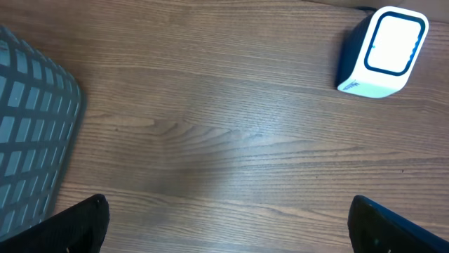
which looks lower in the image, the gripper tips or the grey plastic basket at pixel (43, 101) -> the gripper tips
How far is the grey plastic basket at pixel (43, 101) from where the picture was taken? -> 27.0 cm
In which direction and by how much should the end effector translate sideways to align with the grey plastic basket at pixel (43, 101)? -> left 21.9 cm
